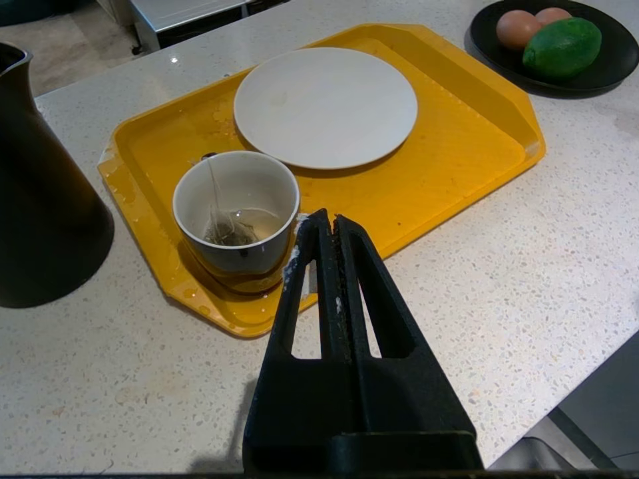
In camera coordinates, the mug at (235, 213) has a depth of 0.362 metres.
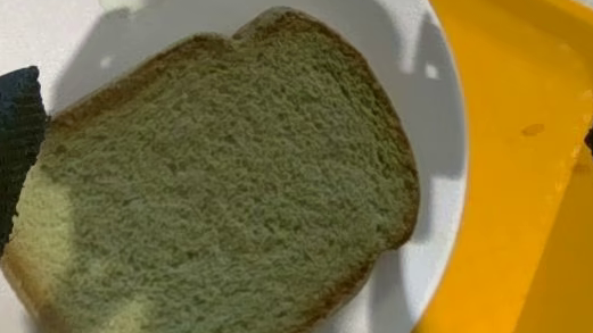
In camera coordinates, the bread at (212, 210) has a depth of 0.230 metres.
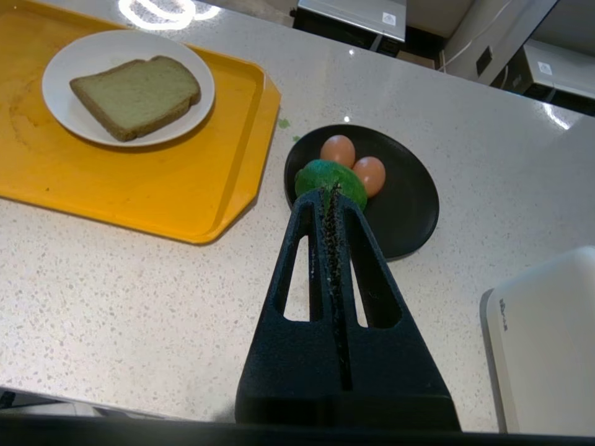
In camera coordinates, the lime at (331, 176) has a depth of 0.429 metres.
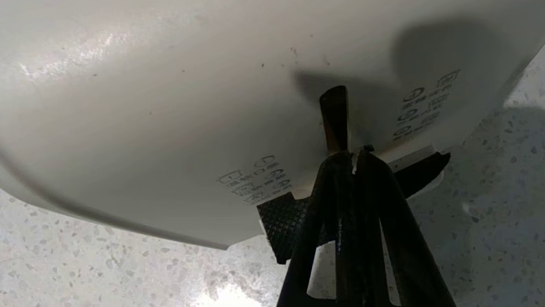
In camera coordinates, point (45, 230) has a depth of 0.223 metres.
